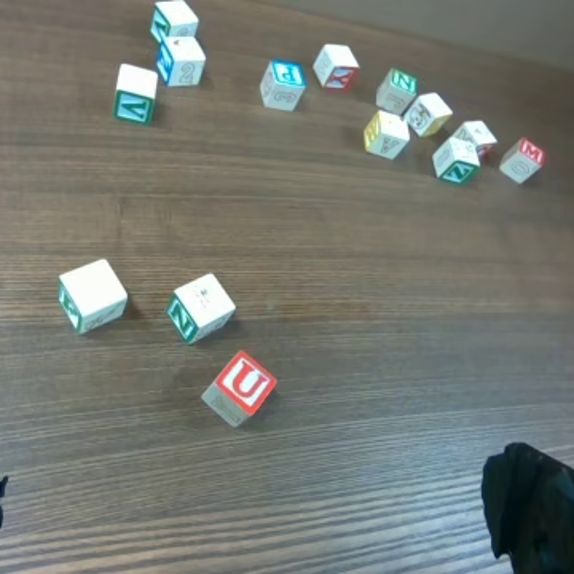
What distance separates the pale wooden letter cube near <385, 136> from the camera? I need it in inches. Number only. 19
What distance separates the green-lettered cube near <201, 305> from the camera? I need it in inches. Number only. 13
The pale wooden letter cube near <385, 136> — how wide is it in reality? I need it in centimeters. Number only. 4
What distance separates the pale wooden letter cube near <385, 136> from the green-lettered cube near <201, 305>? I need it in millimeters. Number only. 270
